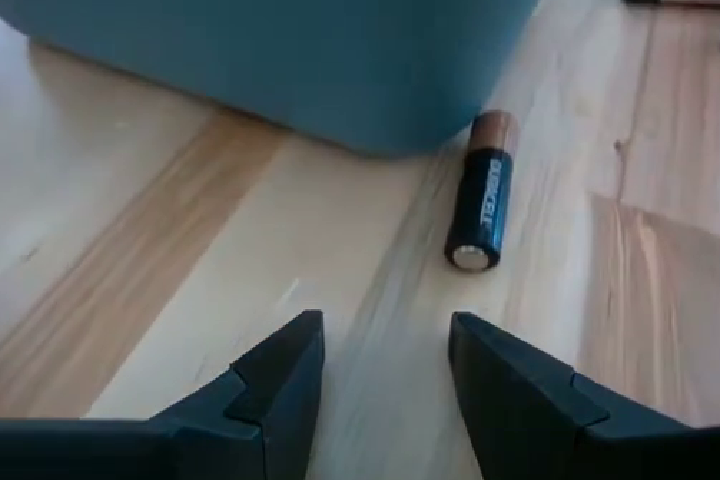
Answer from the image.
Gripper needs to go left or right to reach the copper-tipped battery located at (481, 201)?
right
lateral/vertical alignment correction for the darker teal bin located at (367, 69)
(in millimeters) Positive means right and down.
-6, -59
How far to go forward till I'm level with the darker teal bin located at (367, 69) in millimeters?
18
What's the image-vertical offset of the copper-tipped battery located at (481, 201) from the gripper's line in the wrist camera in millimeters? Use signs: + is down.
-28
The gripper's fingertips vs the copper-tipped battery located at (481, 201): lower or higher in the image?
lower
